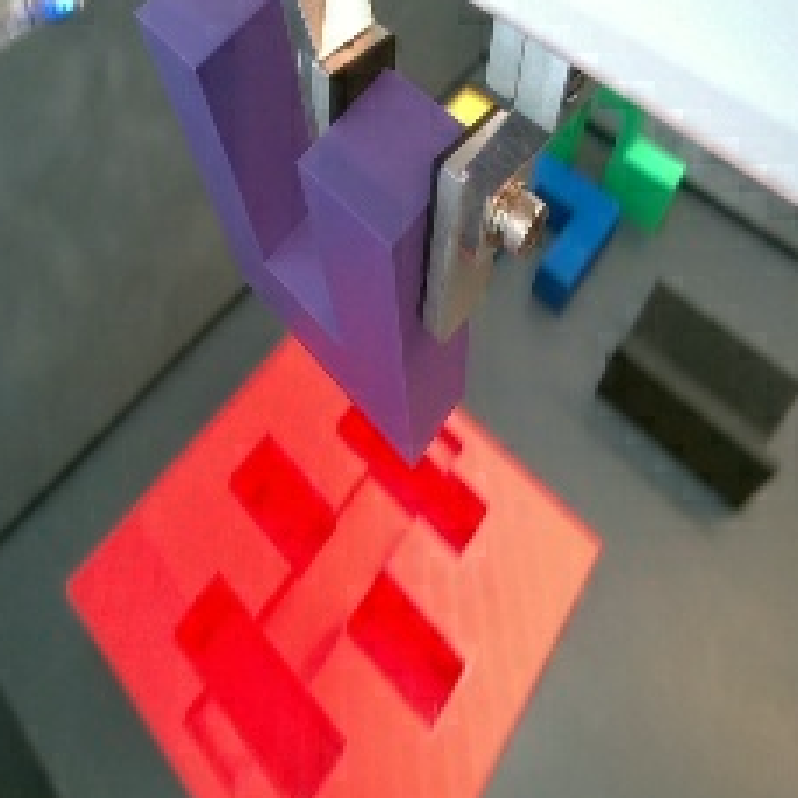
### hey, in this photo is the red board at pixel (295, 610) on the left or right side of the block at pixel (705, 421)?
left

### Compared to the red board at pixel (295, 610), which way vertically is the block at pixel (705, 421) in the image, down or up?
up

